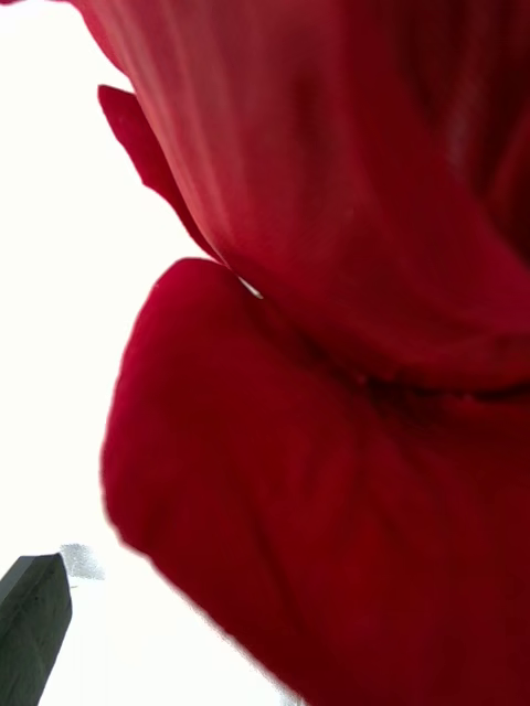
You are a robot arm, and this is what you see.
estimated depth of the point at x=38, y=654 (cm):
9.0
